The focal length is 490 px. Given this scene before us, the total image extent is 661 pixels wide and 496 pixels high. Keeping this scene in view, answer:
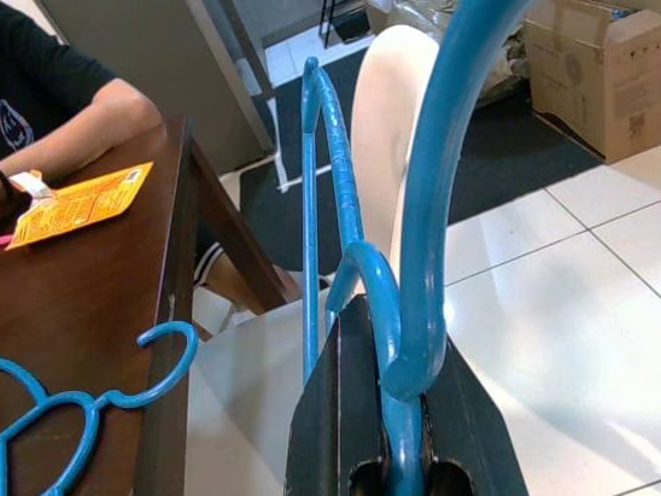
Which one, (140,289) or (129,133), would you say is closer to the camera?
(140,289)

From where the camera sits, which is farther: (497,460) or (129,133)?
(129,133)

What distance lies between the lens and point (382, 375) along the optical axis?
0.233ft

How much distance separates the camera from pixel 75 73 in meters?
0.73

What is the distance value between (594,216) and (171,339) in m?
1.20

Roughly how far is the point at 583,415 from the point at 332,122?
36.81 inches

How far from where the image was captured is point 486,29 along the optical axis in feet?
0.18

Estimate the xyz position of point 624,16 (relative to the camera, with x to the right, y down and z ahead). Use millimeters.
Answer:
(691, -546, 1159)

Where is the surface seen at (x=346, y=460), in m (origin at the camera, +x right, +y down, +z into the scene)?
(0.002, 0.027, 0.064)

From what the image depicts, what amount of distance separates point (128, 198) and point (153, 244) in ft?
0.41

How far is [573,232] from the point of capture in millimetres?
1230

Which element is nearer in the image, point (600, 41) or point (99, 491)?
point (99, 491)

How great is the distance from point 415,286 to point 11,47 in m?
0.87

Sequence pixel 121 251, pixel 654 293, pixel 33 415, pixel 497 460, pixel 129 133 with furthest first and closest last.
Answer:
pixel 654 293 > pixel 129 133 > pixel 121 251 > pixel 33 415 > pixel 497 460

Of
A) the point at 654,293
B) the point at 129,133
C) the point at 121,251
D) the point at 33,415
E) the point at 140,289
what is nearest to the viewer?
the point at 33,415

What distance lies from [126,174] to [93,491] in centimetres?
41.3

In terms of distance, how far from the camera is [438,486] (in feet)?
0.21

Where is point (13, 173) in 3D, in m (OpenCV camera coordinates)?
(-0.398, -0.094, 0.628)

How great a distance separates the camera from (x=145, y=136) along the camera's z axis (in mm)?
687

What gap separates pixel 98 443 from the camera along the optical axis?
0.873ft

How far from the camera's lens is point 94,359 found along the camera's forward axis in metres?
0.32

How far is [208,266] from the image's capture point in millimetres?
969

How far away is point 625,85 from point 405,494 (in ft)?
4.62
